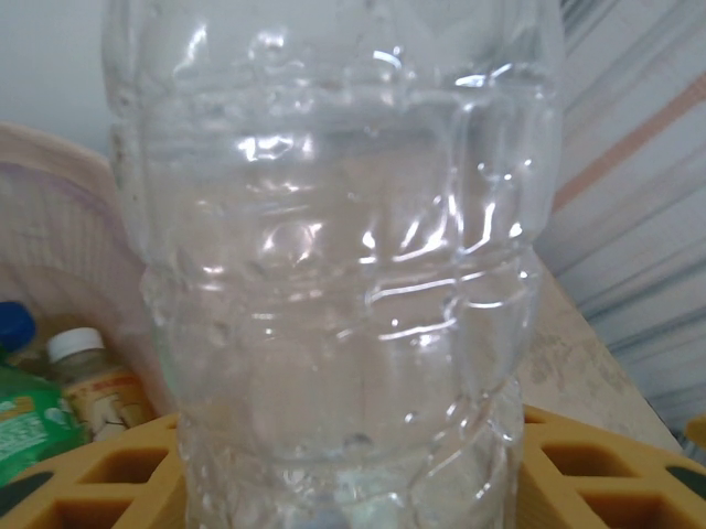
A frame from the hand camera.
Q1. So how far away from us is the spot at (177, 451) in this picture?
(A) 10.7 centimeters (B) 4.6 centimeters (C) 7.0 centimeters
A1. C

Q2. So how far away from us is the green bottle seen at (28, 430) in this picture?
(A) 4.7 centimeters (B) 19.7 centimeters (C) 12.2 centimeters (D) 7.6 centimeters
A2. B

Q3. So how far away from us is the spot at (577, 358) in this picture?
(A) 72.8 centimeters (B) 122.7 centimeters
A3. A

